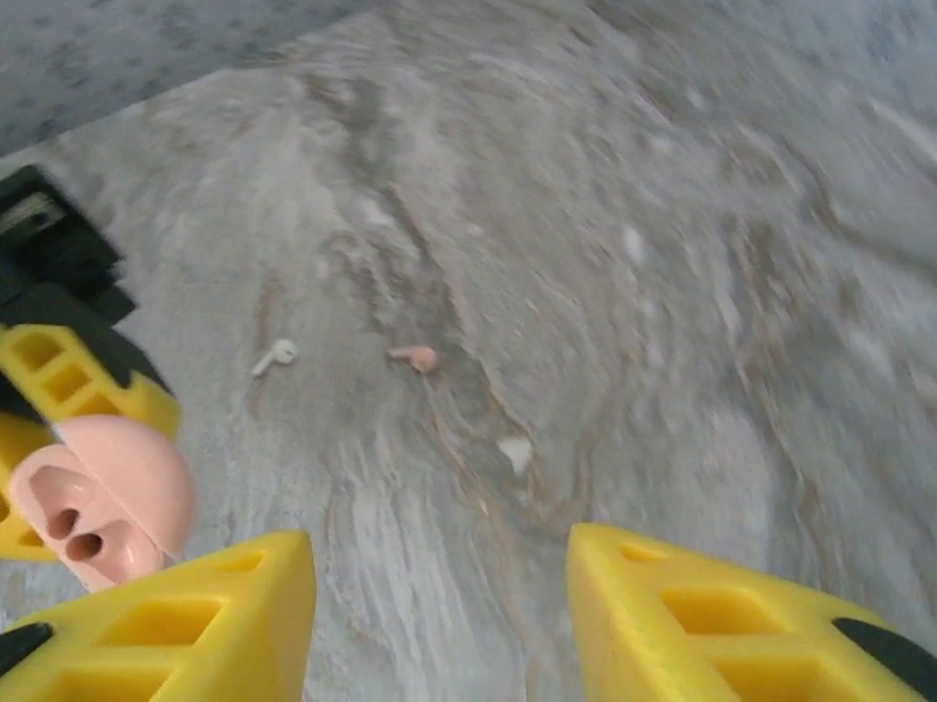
Operator: What left-right shift would put the TCP in line with the case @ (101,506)?
A) left by 0.090 meters
B) right by 0.090 meters
Robot: A)
Operator: gripper pushed 0.4 meters where it points... still short of the pink earbud?
A) No
B) Yes
Robot: A)
Operator: Left of the end effector or right of it, where's the pink earbud?
A) left
B) right
Robot: A)
Operator: Along the gripper's pointing direction, would the case lie beyond a 0.02 meters advance?
A) Yes
B) No
Robot: A)
